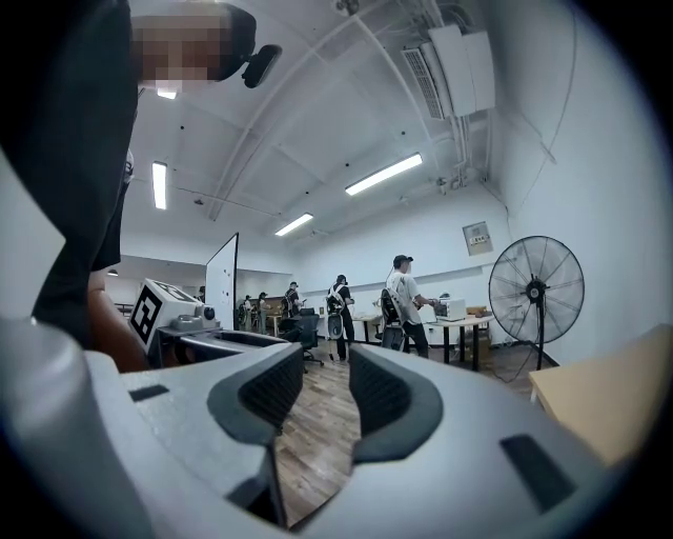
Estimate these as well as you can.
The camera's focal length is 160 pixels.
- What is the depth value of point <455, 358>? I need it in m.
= 1.987
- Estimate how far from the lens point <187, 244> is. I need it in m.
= 3.256
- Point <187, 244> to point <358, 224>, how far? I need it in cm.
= 447.0
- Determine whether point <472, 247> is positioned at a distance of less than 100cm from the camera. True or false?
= false
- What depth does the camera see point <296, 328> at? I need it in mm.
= 1584
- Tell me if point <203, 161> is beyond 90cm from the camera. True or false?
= true
